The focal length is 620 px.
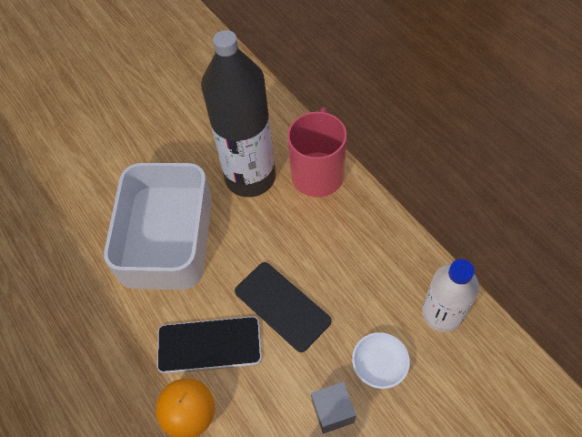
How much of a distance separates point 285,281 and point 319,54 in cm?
138.0

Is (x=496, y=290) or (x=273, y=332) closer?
(x=273, y=332)

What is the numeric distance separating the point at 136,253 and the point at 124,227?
0.155 ft

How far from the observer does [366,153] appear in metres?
1.926

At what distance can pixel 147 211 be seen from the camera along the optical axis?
40.21 inches

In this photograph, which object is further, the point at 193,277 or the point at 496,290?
the point at 496,290

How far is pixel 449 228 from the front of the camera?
178.1 centimetres

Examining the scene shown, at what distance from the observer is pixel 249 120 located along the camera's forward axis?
33.99 inches

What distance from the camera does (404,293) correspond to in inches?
36.67

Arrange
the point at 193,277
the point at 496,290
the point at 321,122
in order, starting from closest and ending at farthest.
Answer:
1. the point at 193,277
2. the point at 321,122
3. the point at 496,290

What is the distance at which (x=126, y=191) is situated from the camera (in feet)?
3.271

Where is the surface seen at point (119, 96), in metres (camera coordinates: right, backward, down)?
(-0.323, -1.155, -0.230)

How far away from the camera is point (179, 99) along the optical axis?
1143 millimetres

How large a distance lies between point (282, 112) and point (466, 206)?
35.03 inches

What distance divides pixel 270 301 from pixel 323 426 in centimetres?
20.6

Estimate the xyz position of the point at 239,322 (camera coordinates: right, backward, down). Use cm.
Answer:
(-7.6, -91.2, 15.4)

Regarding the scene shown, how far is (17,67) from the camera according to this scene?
47.43 inches
